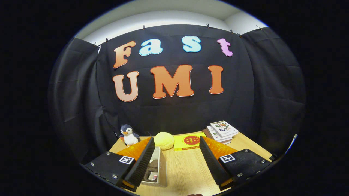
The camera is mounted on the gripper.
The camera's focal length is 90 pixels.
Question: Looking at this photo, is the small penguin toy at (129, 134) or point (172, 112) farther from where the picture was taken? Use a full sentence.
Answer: Of the small penguin toy at (129, 134) and point (172, 112), the one with the larger depth is point (172, 112).

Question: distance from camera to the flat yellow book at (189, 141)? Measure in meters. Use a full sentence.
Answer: Seen from the camera, the flat yellow book at (189, 141) lies at a depth of 0.606 m.

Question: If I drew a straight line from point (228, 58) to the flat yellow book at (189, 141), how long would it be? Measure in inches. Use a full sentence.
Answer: distance from point (228, 58) to the flat yellow book at (189, 141) is roughly 38.9 in

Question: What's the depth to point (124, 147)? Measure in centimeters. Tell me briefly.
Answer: Point (124, 147) sits 56.4 cm from the camera.

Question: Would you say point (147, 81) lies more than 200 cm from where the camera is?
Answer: No.

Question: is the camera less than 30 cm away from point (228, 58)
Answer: No.

